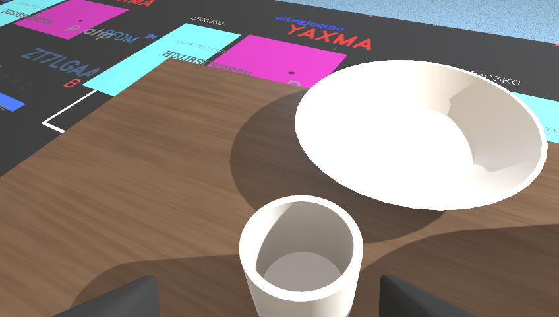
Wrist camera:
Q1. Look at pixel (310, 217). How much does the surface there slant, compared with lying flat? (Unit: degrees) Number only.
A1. 88

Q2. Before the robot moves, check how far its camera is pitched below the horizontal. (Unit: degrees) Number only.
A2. 43

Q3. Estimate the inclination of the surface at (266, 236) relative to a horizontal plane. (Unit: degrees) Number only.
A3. 88

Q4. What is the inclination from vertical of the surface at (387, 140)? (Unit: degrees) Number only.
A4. 90

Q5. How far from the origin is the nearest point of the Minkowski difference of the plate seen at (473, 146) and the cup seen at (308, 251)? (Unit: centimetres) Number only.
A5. 3

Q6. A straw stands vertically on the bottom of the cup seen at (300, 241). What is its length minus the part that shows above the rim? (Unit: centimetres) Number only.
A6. 4

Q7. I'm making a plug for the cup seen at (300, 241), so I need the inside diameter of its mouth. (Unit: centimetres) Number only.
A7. 5

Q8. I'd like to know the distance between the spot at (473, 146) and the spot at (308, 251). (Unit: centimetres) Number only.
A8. 14

